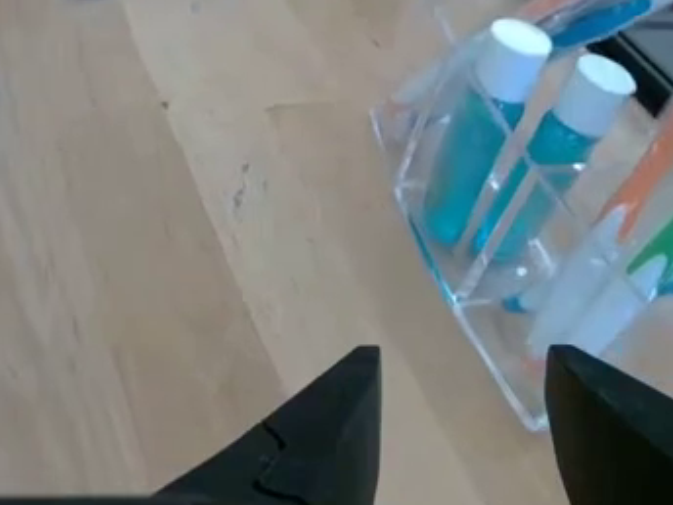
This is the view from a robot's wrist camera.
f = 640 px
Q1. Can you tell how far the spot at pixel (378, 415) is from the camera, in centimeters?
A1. 9.3 centimeters, roughly.

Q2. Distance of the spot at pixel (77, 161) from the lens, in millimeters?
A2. It's about 260 millimeters away.

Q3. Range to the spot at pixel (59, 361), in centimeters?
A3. 20.5 centimeters or so.

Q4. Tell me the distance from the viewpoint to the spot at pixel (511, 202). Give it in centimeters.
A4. 22.9 centimeters or so.

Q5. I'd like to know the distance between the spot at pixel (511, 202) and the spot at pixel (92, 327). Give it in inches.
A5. Best guess: 6.0 inches.

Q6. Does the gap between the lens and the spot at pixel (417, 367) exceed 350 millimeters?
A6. No

